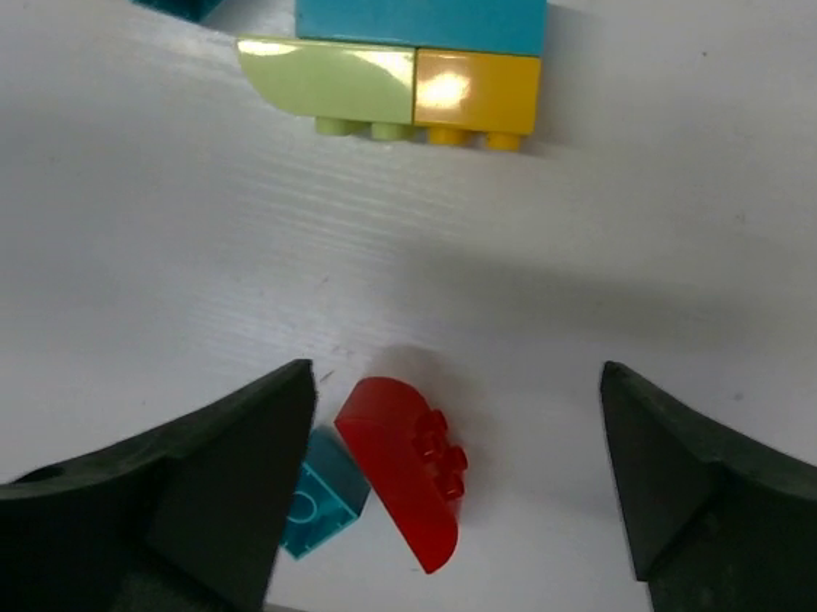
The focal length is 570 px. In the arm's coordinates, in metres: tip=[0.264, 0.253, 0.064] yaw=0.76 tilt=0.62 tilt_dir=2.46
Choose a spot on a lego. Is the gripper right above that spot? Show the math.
Lego: at (417, 5)
Going straight down, the gripper lands at: (475, 322)
Offset right in the image ≈ -0.010 m
Offset up in the image ≈ 0.092 m
Image right, in the arm's axes = (cos(yaw), sin(yaw)) = (cos(0.76), sin(0.76)) = (0.725, 0.689)
Image up, in the arm's axes = (-sin(yaw), cos(yaw)) = (-0.689, 0.725)
Move = offset right * image right + offset up * image up = -0.010 * (0.725, 0.689) + 0.092 * (-0.689, 0.725) = (-0.071, 0.060) m
Goal = tip + move = (0.264, 0.253) + (-0.071, 0.060) = (0.193, 0.313) m
Distance to move = sqrt((-0.071)^2 + 0.060^2) = 0.093 m
Lined up (within 0.02 m)? 0.093 >= 0.02, so no
